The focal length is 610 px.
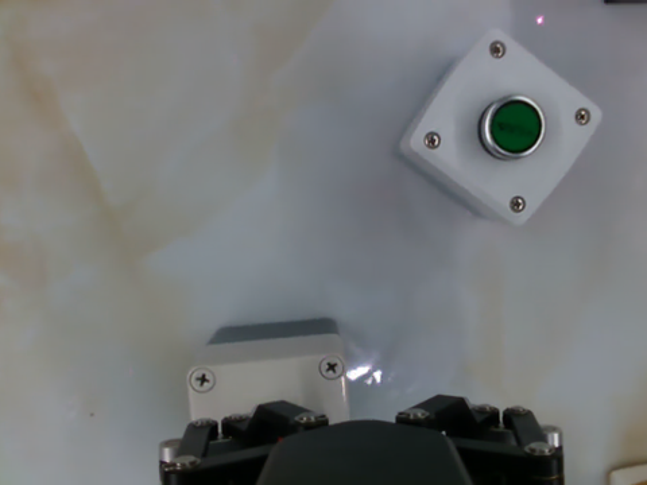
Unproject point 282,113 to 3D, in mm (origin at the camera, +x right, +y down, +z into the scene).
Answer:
(-24, -76, 362)

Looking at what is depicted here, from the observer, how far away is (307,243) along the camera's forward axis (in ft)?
1.21

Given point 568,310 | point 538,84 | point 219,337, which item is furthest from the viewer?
point 568,310

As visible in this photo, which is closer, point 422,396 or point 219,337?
point 219,337

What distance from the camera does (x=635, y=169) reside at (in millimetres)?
368

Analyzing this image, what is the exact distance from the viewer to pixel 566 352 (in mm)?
378

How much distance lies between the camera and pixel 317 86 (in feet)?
1.18

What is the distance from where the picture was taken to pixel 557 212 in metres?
0.37

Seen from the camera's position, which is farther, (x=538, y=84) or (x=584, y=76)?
(x=584, y=76)

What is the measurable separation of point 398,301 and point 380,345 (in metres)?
0.03

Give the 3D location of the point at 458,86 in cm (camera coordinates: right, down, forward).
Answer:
(6.5, -7.5, 28.9)

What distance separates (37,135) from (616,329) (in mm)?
369

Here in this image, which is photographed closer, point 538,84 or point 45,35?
point 538,84

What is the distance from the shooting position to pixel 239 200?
36.7 cm

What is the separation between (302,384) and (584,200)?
8.31 inches

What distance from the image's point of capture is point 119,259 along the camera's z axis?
0.37 meters

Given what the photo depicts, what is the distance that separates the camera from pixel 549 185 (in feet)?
0.96

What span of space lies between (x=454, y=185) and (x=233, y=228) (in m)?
0.14

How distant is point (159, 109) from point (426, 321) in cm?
20.3

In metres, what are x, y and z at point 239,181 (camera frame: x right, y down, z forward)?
(-0.050, -0.036, 0.365)

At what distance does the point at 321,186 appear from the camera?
1.202ft

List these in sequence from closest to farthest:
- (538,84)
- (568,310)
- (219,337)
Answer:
(538,84), (219,337), (568,310)

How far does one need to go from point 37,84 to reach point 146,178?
3.09 inches
